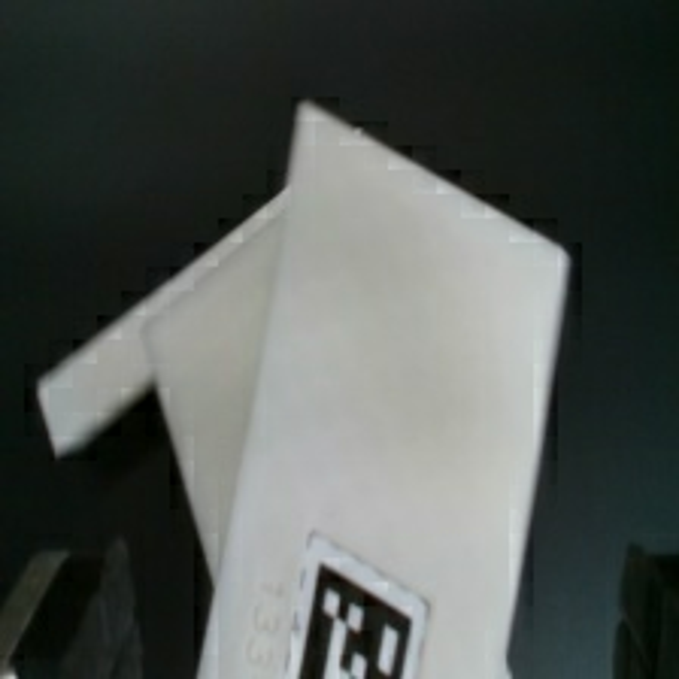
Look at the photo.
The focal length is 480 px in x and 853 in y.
**Question:** The spot at pixel (253, 101) or the spot at pixel (425, 519): which one is farther away from the camera?
**Answer:** The spot at pixel (253, 101) is deeper.

**Question:** how far away is the spot at pixel (253, 101) from the spot at pixel (410, 541)
**Answer:** Estimated: 19.1 cm.

**Question:** Say which is nearer to the lens: the spot at pixel (459, 89) or the spot at pixel (295, 331).
**Answer:** The closer one is the spot at pixel (295, 331).

**Question:** the spot at pixel (143, 413) vs the spot at pixel (410, 541), which is further away
**Answer:** The spot at pixel (143, 413), it's more distant.

**Question:** Are the camera and the spot at pixel (377, 571) less than 20 cm apart? (yes/no)
**Answer:** yes

**Question:** From the spot at pixel (459, 89), how far is the spot at pixel (143, 413)?
**Answer:** Best guess: 18.3 cm.

